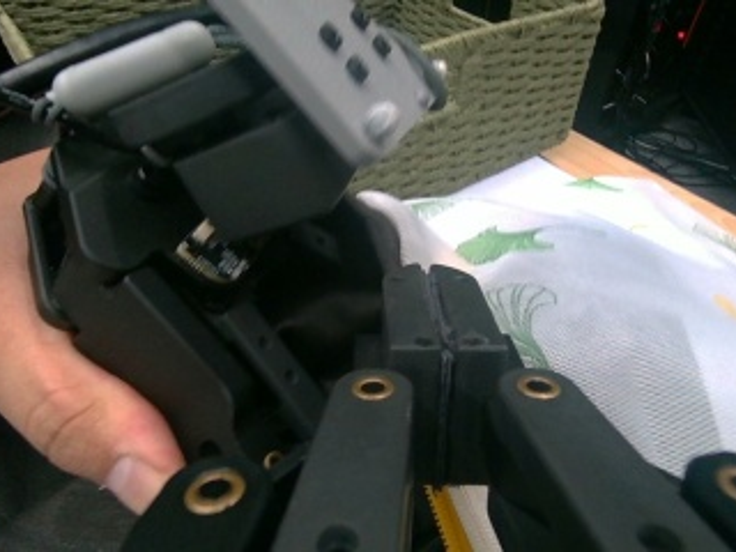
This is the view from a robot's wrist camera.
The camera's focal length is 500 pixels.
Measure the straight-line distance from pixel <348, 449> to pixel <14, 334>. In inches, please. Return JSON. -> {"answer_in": 2.4}
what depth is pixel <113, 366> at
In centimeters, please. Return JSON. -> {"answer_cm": 9.0}
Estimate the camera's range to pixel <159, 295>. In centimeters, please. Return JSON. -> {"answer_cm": 8.5}
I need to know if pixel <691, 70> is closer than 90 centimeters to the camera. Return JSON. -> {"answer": false}
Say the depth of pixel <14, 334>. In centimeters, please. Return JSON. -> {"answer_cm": 8.8}
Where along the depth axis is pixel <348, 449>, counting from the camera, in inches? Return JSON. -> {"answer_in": 2.9}
